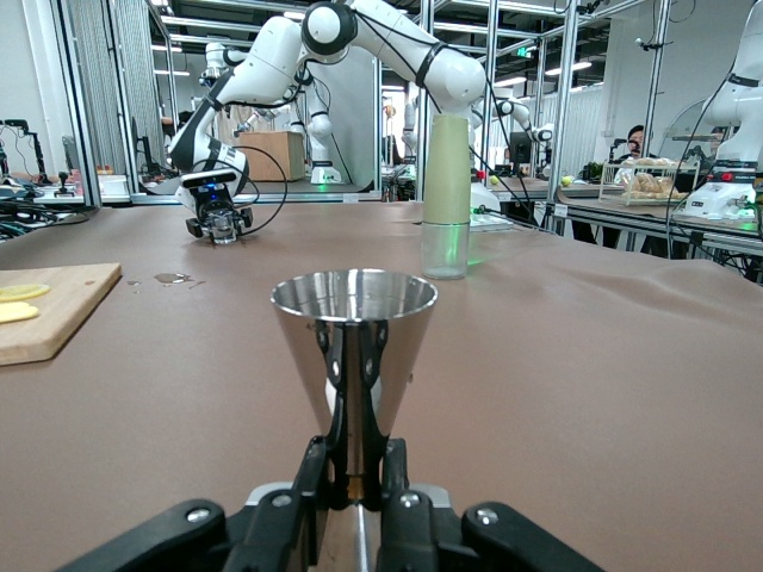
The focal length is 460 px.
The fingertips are 0.07 metres off the tabletop.
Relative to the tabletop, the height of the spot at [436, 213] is 0.10 metres.
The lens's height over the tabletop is 0.17 metres.
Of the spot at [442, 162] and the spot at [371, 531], the spot at [371, 531] is lower.
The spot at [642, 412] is 0.00 metres above the tabletop.
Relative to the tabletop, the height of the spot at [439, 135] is 0.21 metres.
